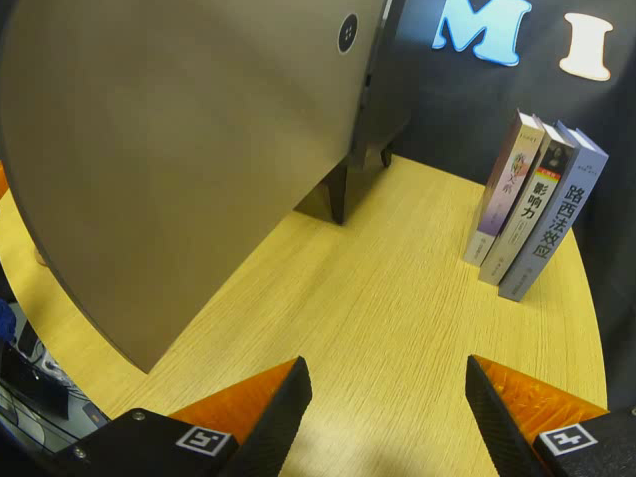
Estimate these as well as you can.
Find the depth of the point at x=560, y=382. (Unit: metres)
=> 0.245 m
Along the viewing direction, how far away is the point at x=423, y=354? (Unit: metres)
=> 0.294 m
How far apart are the point at x=492, y=285 and the point at x=573, y=280 in real space, point to point? (Unit: metres)
=> 0.161 m
Which one is less deep in the scene, the point at x=573, y=280 or the point at x=530, y=157?
=> the point at x=530, y=157
Not the pixel distance, the real one: how far is the point at x=530, y=157 from the point at x=307, y=320? (Unit: metres)
=> 0.323 m
What's the range from the camera to the point at x=219, y=309? (Unit: metres)
=> 0.336 m
Work out how far the point at x=307, y=320 is from the camera's viewpoint. (Unit: metres)
=> 0.329 m
